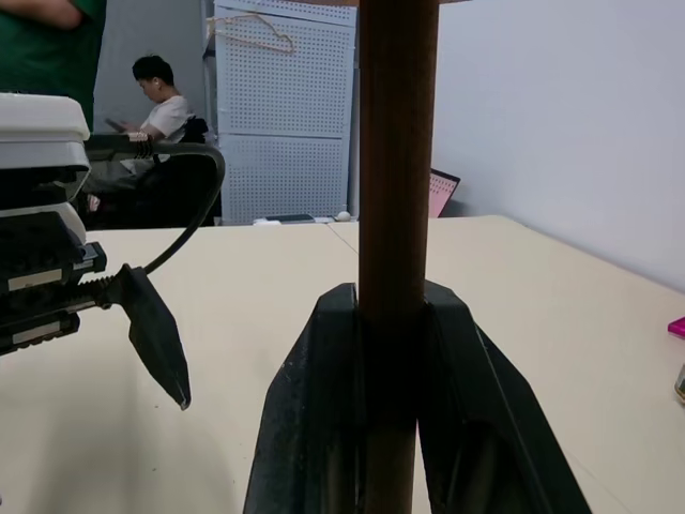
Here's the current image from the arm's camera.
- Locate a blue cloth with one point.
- I can't find the blue cloth in this picture.
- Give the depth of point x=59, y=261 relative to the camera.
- Roughly 0.152 metres.
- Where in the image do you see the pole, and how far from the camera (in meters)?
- x=397, y=162, 0.068 metres
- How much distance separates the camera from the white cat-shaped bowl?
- I don't see a white cat-shaped bowl.
